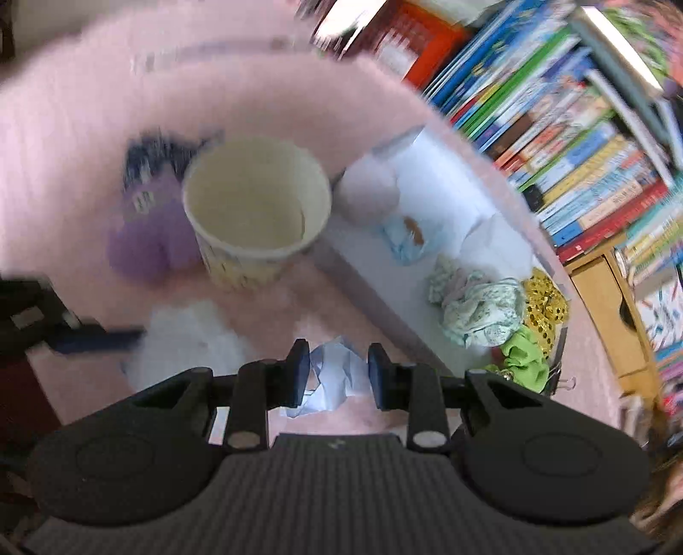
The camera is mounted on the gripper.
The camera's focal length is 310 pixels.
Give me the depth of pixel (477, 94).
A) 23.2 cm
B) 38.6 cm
B
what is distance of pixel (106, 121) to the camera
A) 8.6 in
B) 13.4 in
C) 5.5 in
A
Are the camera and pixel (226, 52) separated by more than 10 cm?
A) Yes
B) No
A
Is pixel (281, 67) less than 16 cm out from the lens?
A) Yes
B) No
B
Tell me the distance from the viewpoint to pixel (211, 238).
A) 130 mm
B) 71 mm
A
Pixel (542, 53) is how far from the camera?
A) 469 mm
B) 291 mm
B
